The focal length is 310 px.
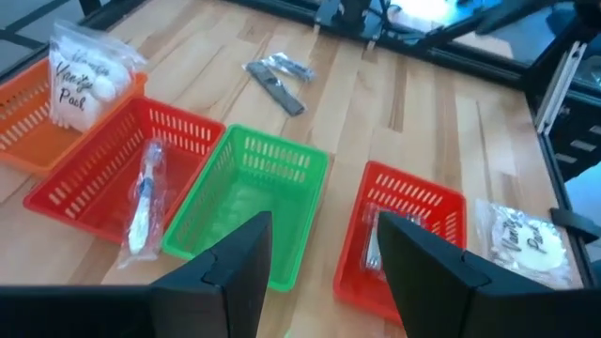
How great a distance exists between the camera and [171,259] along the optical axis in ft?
0.969

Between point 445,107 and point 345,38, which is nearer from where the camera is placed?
point 445,107

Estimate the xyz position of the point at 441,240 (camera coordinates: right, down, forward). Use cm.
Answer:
(3.7, 1.8, 8.0)

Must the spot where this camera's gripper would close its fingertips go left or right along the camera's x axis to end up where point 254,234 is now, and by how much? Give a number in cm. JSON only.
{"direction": "left", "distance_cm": 2.3}

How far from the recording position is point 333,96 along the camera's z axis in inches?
18.82

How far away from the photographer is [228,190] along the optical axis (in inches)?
13.72

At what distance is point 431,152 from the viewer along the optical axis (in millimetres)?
440

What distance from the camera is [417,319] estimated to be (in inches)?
3.08

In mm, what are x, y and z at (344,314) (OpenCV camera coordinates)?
(40, 138, 293)

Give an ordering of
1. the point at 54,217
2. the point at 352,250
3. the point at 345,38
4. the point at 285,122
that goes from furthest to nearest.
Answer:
the point at 345,38, the point at 285,122, the point at 352,250, the point at 54,217

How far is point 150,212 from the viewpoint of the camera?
25.9 cm

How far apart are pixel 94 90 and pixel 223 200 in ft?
0.587

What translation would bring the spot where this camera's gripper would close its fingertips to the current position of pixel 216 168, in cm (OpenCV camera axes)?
(-9.9, -2.3, 20.4)

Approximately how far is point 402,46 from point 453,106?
0.505ft

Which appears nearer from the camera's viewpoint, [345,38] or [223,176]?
[223,176]

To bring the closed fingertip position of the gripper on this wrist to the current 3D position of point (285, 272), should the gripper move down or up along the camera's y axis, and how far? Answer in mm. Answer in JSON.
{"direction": "down", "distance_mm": 82}

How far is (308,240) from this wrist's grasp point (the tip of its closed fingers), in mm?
229

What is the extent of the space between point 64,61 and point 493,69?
672 millimetres

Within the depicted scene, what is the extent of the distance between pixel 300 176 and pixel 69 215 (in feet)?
0.762

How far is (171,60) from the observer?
1.526ft

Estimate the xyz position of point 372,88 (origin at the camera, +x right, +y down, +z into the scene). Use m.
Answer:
(0.116, -0.139, 0.506)

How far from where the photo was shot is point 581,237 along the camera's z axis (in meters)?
0.396

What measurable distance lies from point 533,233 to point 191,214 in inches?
14.99

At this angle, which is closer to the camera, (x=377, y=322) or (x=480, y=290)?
(x=480, y=290)

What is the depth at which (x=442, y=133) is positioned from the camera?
0.470 metres

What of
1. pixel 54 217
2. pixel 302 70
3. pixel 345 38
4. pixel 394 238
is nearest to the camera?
pixel 394 238

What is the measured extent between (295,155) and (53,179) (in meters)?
0.224
